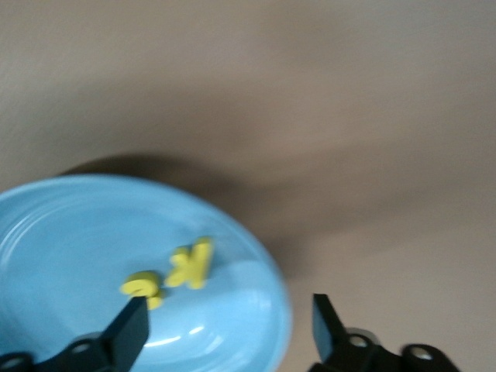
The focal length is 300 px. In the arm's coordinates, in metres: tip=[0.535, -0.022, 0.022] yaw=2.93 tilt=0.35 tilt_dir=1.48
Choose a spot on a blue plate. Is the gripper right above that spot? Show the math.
Blue plate: at (70, 232)
Going straight down, the gripper lands at: (231, 274)
Error right in the image ≈ -0.091 m
Error up in the image ≈ 0.034 m
Image right, in the arm's axes = (cos(yaw), sin(yaw)) = (cos(2.93), sin(2.93)) = (-0.978, 0.210)
Image up, in the arm's axes = (-sin(yaw), cos(yaw)) = (-0.210, -0.978)
Move = error right × image right + error up × image up = -0.091 × (-0.978, 0.210) + 0.034 × (-0.210, -0.978) = (0.082, -0.052) m
New position = tip + move = (0.535, -0.022) + (0.082, -0.052) = (0.617, -0.074) m
Distance to move = √(0.082² + (-0.052)²) = 0.097 m
Lined up (within 0.02 m)? 0.097 ≥ 0.02, so no
